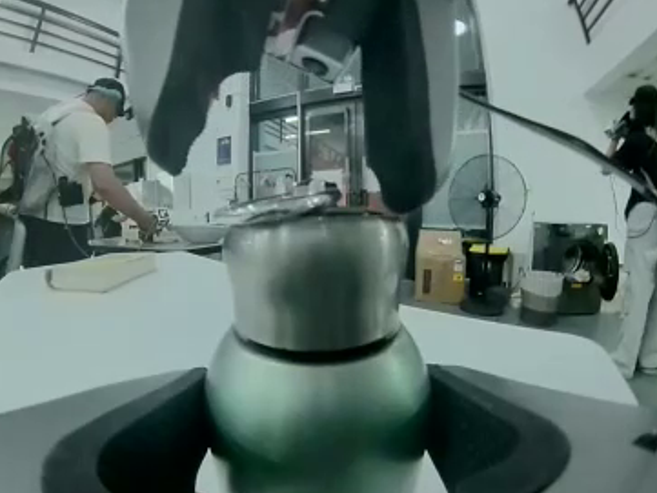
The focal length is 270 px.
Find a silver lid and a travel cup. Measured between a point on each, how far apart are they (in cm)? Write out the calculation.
Silver lid: at (313, 281), depth ≈ 6.2 cm
Travel cup: at (313, 432), depth ≈ 6.0 cm
Offset across the image ≈ 3.8 cm
Depth offset = 6.2 - 6.0 = 0.2 cm
Straight-line distance = sqrt(offset across the image^2 + depth offset^2) = sqrt(3.8^2 + 0.2^2) = 3.8 cm
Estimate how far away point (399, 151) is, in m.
0.076
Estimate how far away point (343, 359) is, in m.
0.066
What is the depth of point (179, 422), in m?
0.067
